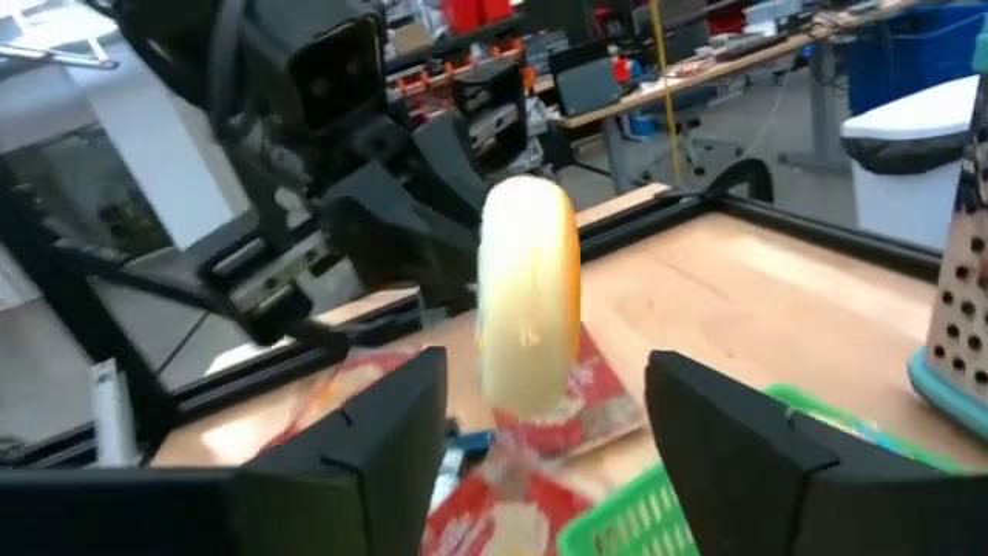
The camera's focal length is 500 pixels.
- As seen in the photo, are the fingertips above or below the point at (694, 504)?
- above
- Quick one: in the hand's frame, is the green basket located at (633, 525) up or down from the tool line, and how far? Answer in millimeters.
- 143mm down
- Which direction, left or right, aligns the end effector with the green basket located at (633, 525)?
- right
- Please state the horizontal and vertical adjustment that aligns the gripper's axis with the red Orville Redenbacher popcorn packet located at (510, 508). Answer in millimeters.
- 2mm left / 187mm down
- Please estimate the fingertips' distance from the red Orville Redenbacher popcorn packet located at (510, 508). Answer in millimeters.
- roughly 237mm
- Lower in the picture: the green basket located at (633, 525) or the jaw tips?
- the green basket located at (633, 525)
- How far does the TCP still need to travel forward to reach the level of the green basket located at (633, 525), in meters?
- roughly 0.09m
